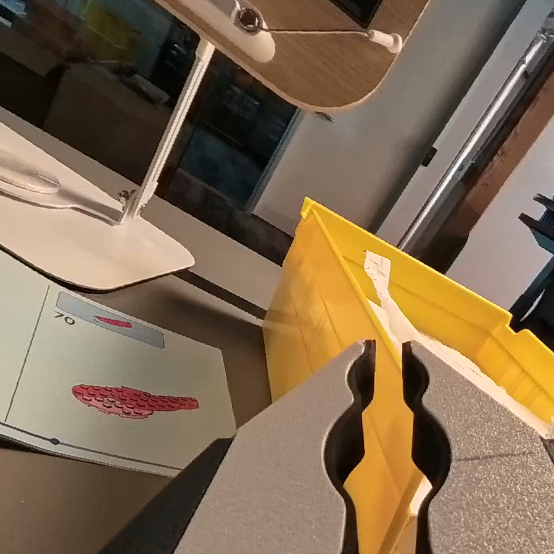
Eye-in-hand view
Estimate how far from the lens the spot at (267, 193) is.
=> 411.8cm.
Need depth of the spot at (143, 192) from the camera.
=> 41.1cm.
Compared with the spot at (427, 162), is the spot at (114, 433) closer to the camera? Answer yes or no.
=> Yes.
